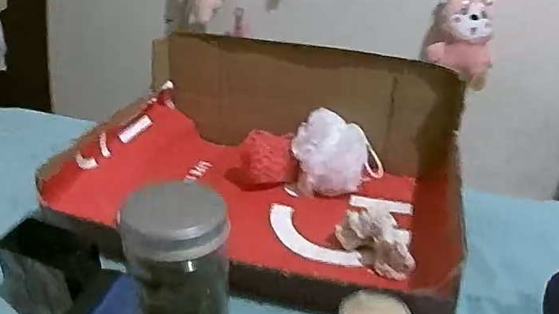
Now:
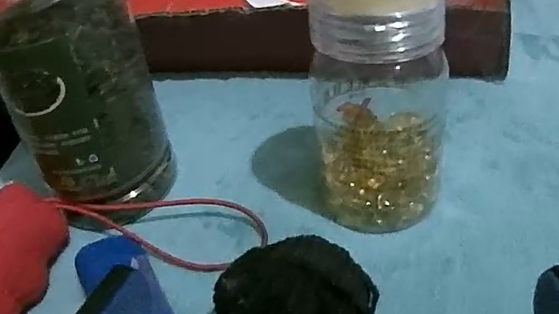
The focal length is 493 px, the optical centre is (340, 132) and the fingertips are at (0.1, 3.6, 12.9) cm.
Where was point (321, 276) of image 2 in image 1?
out of view
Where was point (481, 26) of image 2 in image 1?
[438, 305]
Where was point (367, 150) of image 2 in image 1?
out of view
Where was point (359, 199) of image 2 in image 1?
out of view
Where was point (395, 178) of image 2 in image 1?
out of view
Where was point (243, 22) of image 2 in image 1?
[285, 281]
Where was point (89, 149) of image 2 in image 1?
out of view
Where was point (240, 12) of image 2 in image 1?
[283, 274]
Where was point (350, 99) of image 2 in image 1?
out of view
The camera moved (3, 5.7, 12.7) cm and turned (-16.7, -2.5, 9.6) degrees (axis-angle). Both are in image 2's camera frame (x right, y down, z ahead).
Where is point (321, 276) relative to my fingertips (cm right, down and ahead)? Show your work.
Same point in image 1: out of view, so can't triangulate
Depth by eye ≈ 12.1 cm
Right of the camera ≈ -0.5 cm
Down from the camera ≈ 3.7 cm
From the fingertips = (right, down, depth) - fingertips = (-0.5, 3.7, 12.1) - (0.1, 3.6, 12.9) = (-0.6, 0.1, -0.8) cm
Between the fingers? yes
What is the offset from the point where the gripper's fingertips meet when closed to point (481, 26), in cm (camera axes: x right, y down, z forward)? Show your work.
Same point in image 1: (438, 305)
Lens distortion: too large to triangulate
Depth by eye ≈ 21.3 cm
Right of the camera ≈ 6.4 cm
Down from the camera ≈ -4.8 cm
From the fingertips = (right, down, depth) - fingertips = (6.4, -4.8, 21.3) - (0.1, 3.6, 12.9) = (6.3, -8.4, 8.4) cm
Between the fingers? no
